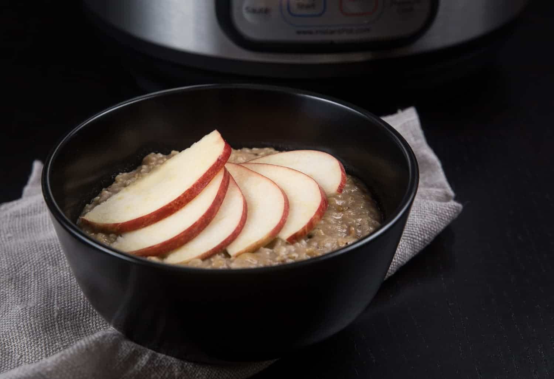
Operator: Estimate the real-world distance between the fanned apple slice arrangement seen at 220,201 and the creamy porridge seen at 321,240.
Robot: Approximately 1.8in
Operator: What is the real-world size of the fanned apple slice arrangement at its longest?
Robot: Approximately 4.4in
Operator: what depth is the creamy porridge at
Robot: Approximately 16.5in
Operator: What's the end-to-end length of the creamy porridge?
Robot: Approximately 4.8in
